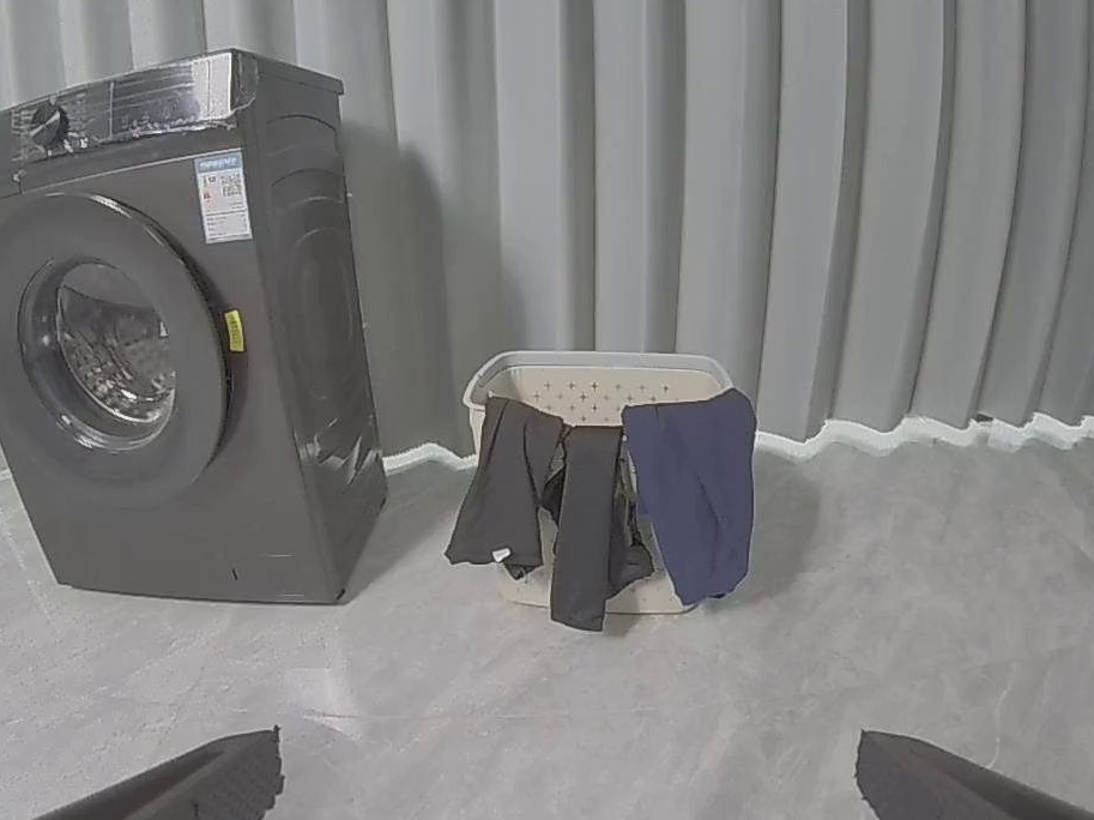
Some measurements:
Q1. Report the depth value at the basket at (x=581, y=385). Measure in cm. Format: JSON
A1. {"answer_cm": 105.6}

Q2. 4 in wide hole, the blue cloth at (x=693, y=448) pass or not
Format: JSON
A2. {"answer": false}

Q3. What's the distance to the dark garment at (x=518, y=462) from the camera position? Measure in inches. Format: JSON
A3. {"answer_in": 31.8}

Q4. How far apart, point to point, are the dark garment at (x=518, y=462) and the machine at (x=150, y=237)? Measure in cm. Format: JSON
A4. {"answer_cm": 55.1}

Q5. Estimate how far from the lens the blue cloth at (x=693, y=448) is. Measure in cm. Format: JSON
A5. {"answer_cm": 77.4}

